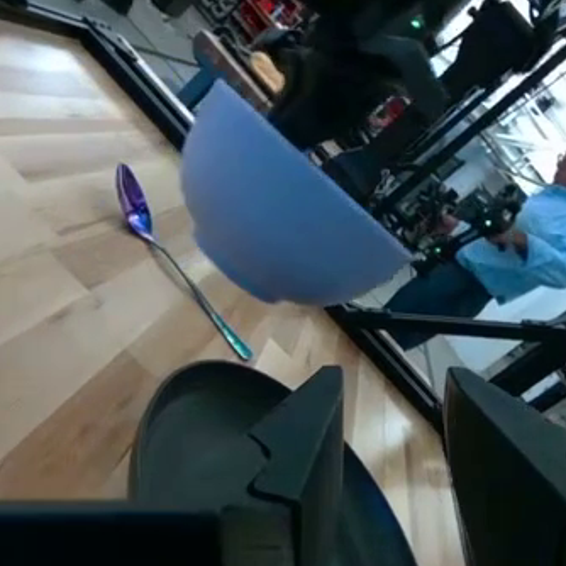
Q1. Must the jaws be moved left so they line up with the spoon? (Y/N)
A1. Y

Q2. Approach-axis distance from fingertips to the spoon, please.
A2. around 0.397 meters

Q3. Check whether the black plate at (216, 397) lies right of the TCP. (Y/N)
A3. N

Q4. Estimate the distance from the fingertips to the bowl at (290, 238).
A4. around 0.152 meters

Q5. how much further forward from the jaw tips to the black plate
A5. around 0.243 meters

